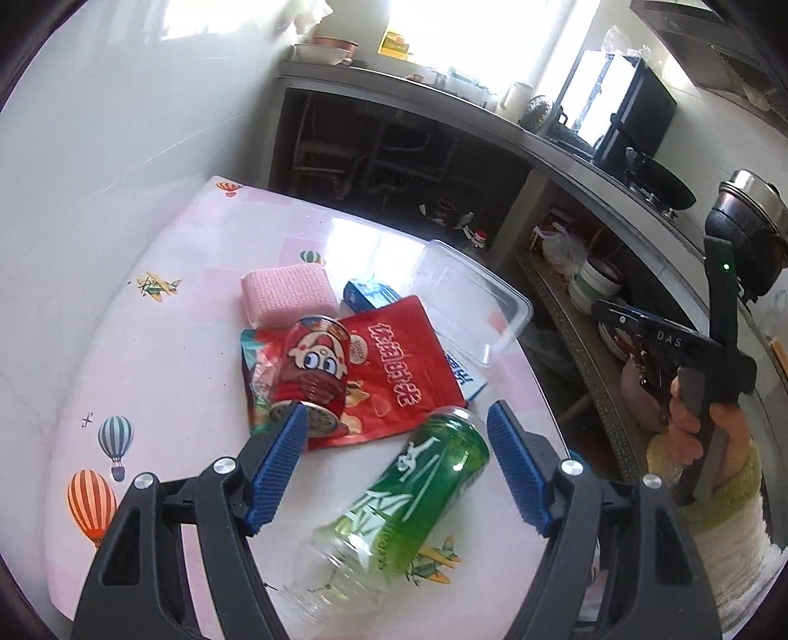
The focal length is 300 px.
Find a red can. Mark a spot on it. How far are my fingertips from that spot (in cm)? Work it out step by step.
Where the fingertips would meet: at (392, 411), depth ~ 13.1 cm
Red can: at (313, 363), depth ~ 23.7 cm
Ahead = object depth - fingertip depth = 23.7 - 13.1 = 10.6 cm
Right of the fingertips ~ -6.3 cm
Down from the fingertips ~ -1.0 cm
Straight-line distance = sqrt(ahead**2 + right**2 + down**2) = sqrt(10.6**2 + (-6.3)**2 + (-1.0)**2) = 12.4 cm
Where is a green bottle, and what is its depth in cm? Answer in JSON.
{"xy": [368, 547], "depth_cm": 15.2}
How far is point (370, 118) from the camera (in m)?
1.193
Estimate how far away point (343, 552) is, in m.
0.148
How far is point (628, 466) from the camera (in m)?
0.513
